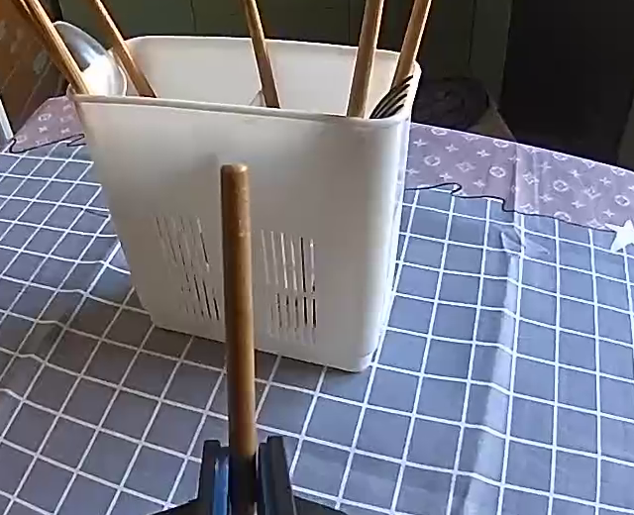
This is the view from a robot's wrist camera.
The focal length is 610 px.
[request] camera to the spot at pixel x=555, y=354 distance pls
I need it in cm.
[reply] 33.3
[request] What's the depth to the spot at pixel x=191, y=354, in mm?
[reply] 335
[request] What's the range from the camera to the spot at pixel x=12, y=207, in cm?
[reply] 44.3
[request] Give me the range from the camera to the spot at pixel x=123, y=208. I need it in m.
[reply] 0.280
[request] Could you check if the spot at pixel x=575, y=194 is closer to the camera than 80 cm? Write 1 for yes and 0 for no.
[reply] 1
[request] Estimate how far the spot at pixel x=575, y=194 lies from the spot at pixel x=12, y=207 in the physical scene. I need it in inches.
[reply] 17.3
